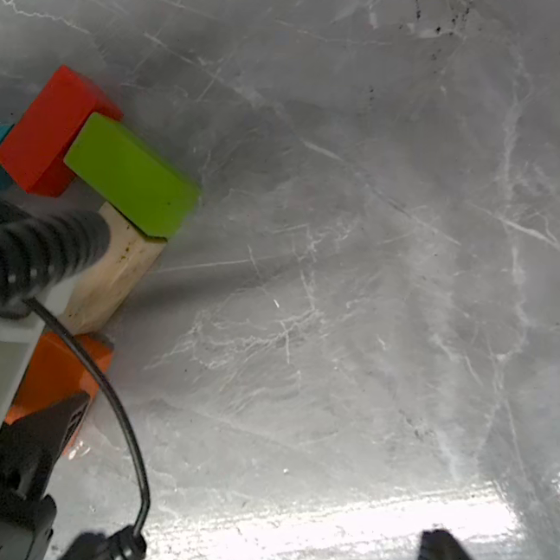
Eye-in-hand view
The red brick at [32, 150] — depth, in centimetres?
30.2 centimetres
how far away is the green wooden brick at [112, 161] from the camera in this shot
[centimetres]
28.9 centimetres
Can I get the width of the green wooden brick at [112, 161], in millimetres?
32 millimetres
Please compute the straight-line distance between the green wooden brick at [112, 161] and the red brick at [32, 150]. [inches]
1.8 inches
